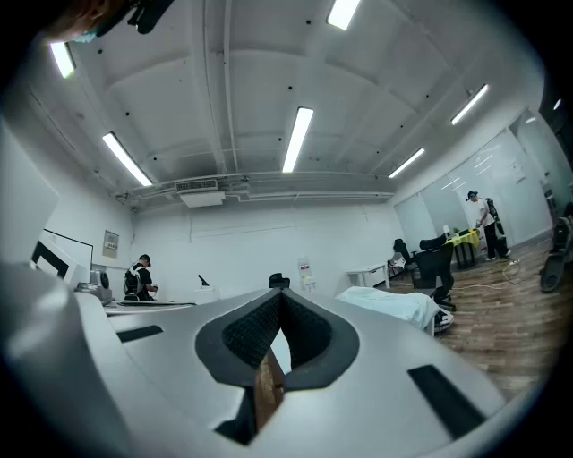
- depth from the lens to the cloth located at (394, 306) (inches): 26.8
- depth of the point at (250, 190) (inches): 120.2
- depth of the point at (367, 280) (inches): 128.5
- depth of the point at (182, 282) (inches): 98.3
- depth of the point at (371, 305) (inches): 33.1
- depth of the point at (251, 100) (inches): 67.2
